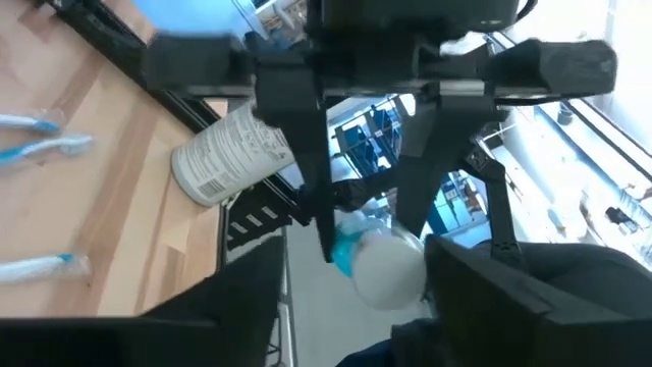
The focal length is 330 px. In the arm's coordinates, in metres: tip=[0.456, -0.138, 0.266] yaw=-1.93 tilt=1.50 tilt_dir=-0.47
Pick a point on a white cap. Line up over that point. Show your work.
White cap: pixel (388, 278)
Going straight down, the gripper lands at: (358, 244)
Offset right in the image ≈ 0.008 m
Offset up in the image ≈ -0.012 m
Image right, in the arm's axes = (cos(yaw), sin(yaw)) = (cos(-1.93), sin(-1.93)) = (-0.352, -0.936)
Image up, in the arm's axes = (-sin(yaw), cos(yaw)) = (0.936, -0.352)
Move = offset right · image right + offset up · image up = 0.008 · (-0.352, -0.936) + (-0.012) · (0.936, -0.352) = (-0.014, -0.003) m
New position = tip + move = (0.456, -0.138) + (-0.014, -0.003) = (0.442, -0.141) m
Length of the move = √((-0.014)² + (-0.003)²) = 0.014 m
Already lined up (within 0.02 m)? 0.014 < 0.02, so yes
